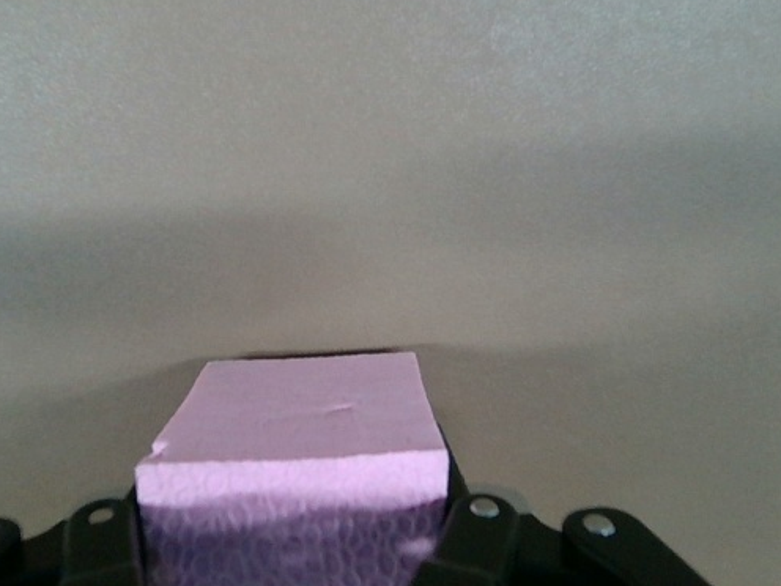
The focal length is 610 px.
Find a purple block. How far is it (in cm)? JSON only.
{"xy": [290, 482], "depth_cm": 11.2}
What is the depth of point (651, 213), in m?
0.181
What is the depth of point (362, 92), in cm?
17.5
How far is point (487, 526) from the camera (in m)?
0.107
